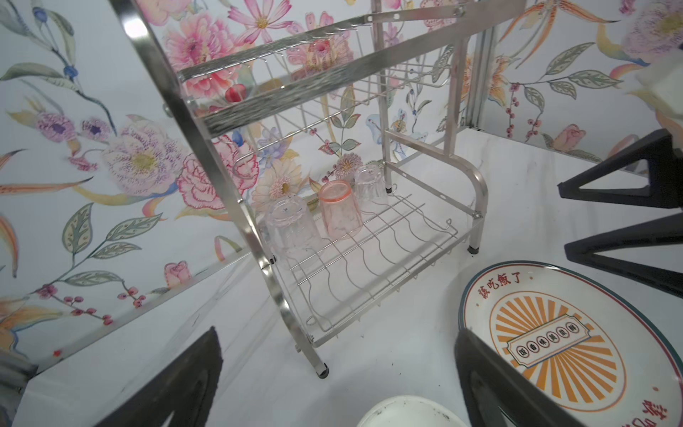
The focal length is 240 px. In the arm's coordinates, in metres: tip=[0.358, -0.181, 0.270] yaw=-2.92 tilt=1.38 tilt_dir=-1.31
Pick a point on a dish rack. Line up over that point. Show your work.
Dish rack: pixel (326, 288)
Where the gripper would land: below the picture
Offset right in the picture: about -0.065 m
Offset up in the picture: about 0.211 m
Picture right, in the arm's axes = (cos(yaw), sin(yaw)) = (cos(-2.92), sin(-2.92)) = (-0.976, -0.220)
Picture up, in the arm's axes = (-sin(yaw), cos(yaw)) = (0.220, -0.976)
Move = offset right * picture right + offset up * picture up = -0.065 * (-0.976, -0.220) + 0.211 * (0.220, -0.976) = (0.110, -0.192) m
Goal = tip + move = (0.358, -0.181) + (0.110, -0.192) = (0.468, -0.373) m
Length of the move = sqrt(0.110^2 + (-0.192)^2) = 0.221 m
Lined up to begin with (within 0.02 m)? 0.221 >= 0.02, so no
